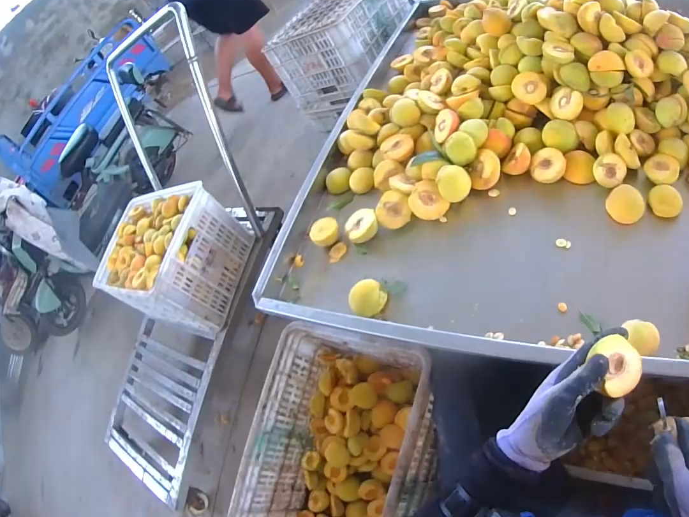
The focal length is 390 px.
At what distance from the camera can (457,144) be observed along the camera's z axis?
2.066ft

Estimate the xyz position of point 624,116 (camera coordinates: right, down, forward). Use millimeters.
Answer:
(454, -248, 499)

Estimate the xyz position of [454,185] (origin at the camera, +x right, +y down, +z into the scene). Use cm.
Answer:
(18.1, -12.4, 62.8)

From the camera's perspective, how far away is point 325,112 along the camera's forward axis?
1319 millimetres

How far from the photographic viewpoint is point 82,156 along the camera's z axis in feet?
5.893

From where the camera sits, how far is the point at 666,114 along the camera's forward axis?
462 mm

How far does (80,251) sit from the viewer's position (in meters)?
2.012

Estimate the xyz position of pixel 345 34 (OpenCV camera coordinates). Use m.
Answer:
(-0.028, -0.669, 1.043)

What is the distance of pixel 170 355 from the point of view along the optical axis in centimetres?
127.9

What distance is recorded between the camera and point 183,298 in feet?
3.258

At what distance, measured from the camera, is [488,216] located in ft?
2.019

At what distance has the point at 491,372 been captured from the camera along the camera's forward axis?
49.0 cm
